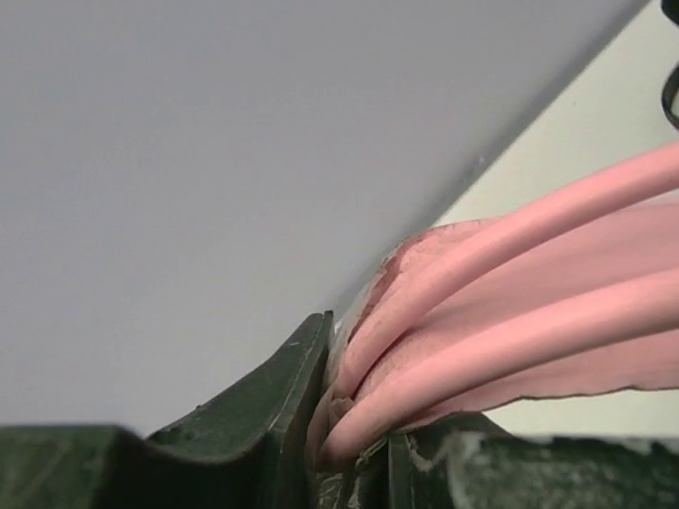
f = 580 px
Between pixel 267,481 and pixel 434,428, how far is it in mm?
26
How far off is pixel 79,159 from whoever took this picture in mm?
597
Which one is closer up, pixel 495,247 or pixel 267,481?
pixel 267,481
